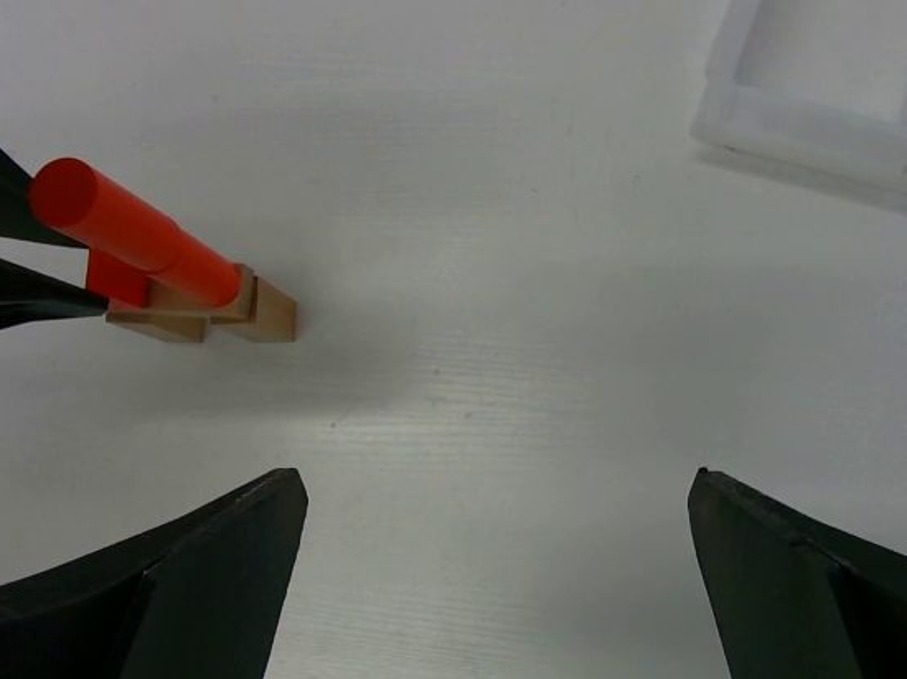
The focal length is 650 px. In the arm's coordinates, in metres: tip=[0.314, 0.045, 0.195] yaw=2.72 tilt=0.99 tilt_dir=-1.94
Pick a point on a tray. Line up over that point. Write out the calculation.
Tray: pixel (812, 132)
Spot straight below the gripper: (528, 480)
Error right in the picture: about 0.143 m
Error up in the picture: about 0.169 m
Picture right, in the arm's axes = (cos(yaw), sin(yaw)) = (cos(2.72), sin(2.72)) = (-0.912, 0.409)
Picture up, in the arm's axes = (-sin(yaw), cos(yaw)) = (-0.409, -0.912)
Move = error right * picture right + error up * picture up = 0.143 * (-0.912, 0.409) + 0.169 * (-0.409, -0.912) = (-0.200, -0.096) m
Goal = tip + move = (0.314, 0.045) + (-0.200, -0.096) = (0.114, -0.051) m
Distance to move = sqrt((-0.200)^2 + (-0.096)^2) = 0.222 m
Lined up before moving (within 0.02 m)? 0.222 >= 0.02, so no
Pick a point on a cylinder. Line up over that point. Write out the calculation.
Cylinder: pixel (136, 238)
Spot straight below the gripper: (528, 480)
Error right in the picture: about -0.136 m
Error up in the picture: about 0.088 m
Picture right, in the arm's axes = (cos(yaw), sin(yaw)) = (cos(2.72), sin(2.72)) = (-0.912, 0.409)
Picture up, in the arm's axes = (-sin(yaw), cos(yaw)) = (-0.409, -0.912)
Move = error right * picture right + error up * picture up = -0.136 * (-0.912, 0.409) + 0.088 * (-0.409, -0.912) = (0.088, -0.136) m
Goal = tip + move = (0.314, 0.045) + (0.088, -0.136) = (0.402, -0.091) m
Distance to move = sqrt(0.088^2 + (-0.136)^2) = 0.162 m
Lined up before moving (within 0.02 m)? 0.162 >= 0.02, so no
